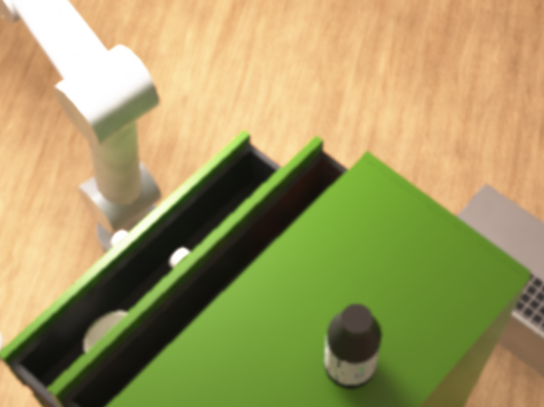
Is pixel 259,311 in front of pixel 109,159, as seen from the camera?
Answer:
yes
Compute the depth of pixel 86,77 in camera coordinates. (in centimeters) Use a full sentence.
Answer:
The distance from the camera to pixel 86,77 is 124.4 cm.
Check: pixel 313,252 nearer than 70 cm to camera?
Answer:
no
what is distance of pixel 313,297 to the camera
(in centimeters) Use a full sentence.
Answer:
From where the picture was taken, pixel 313,297 is about 103.3 cm away.
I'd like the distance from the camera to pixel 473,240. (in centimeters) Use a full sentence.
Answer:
In camera coordinates, pixel 473,240 has a depth of 106.3 cm.
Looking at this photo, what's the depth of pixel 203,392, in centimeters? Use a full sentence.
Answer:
The estimated depth of pixel 203,392 from the camera is 98.2 cm.
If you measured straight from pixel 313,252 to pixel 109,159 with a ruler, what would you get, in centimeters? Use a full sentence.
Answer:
Taking depth into account, pixel 313,252 and pixel 109,159 are 44.0 cm apart.
